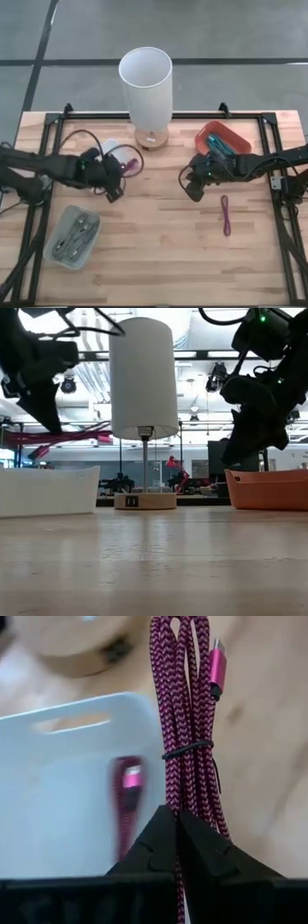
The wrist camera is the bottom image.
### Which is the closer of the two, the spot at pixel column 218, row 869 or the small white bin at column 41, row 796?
That would be the spot at pixel column 218, row 869.

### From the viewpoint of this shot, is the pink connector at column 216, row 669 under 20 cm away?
yes

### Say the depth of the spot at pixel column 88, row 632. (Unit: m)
I'd estimate 0.250 m.

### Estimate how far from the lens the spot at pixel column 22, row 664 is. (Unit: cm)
It's 29.9 cm away.

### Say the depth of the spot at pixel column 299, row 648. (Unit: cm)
About 24.5 cm from the camera.

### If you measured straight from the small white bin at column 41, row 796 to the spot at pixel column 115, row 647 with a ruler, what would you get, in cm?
The distance is about 15.3 cm.

